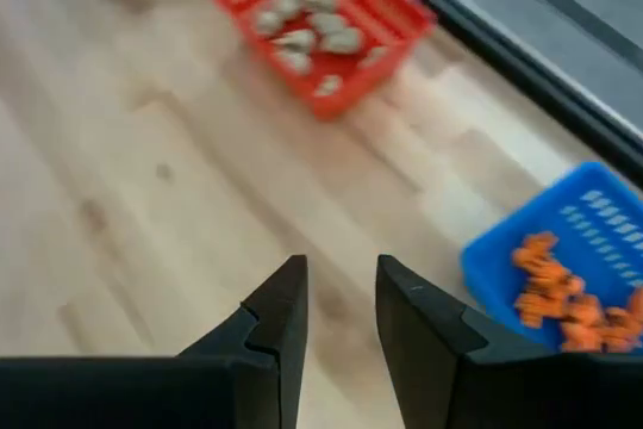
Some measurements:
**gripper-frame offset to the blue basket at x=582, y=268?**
Right: 18.2 cm, down: 7.9 cm, forward: 14.9 cm.

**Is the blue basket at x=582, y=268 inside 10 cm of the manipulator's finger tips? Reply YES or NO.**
NO.

